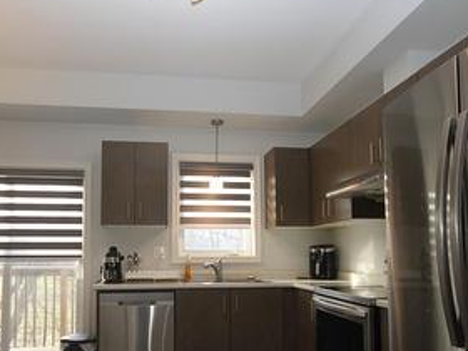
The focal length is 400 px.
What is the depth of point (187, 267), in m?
4.035
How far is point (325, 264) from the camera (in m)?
4.039
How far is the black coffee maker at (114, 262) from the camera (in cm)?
376.4
